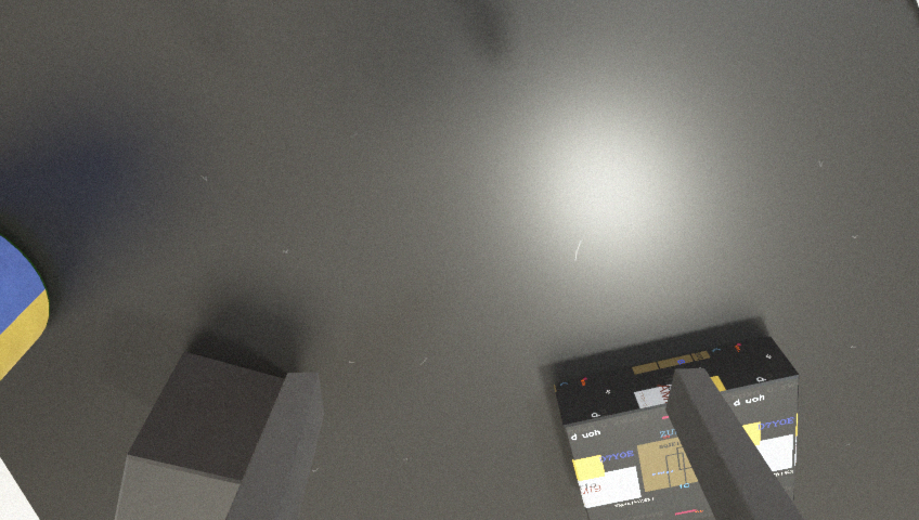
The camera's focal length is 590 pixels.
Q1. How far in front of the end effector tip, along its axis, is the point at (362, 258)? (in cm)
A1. Roughly 9.8 cm ahead of the tips.

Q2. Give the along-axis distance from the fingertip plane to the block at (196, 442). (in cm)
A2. 5.9 cm.

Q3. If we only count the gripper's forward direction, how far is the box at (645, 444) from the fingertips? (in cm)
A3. Looks like 7.8 cm.

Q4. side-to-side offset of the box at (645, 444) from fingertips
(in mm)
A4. Just about 69 mm to the right.

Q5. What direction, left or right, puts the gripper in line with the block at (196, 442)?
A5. For the block at (196, 442), it's left.

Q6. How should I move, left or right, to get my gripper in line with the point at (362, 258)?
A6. Left, no doubt.

